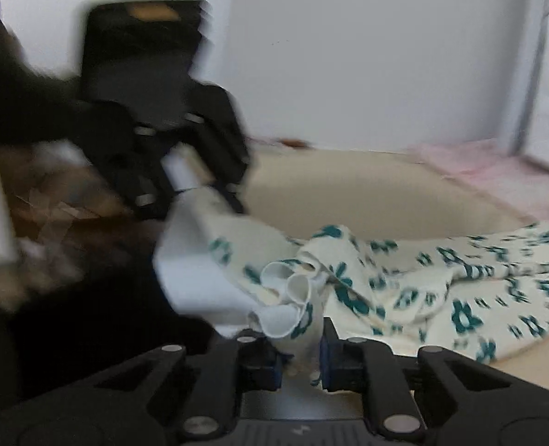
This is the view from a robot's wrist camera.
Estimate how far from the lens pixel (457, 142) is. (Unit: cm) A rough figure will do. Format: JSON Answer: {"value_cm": 82}
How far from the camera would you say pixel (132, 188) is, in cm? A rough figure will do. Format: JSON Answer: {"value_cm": 20}
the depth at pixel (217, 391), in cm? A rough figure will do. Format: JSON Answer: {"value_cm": 7}
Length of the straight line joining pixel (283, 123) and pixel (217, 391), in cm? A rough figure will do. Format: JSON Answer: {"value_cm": 59}
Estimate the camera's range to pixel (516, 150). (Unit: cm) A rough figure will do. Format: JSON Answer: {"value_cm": 84}
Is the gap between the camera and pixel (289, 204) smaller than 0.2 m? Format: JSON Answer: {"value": false}
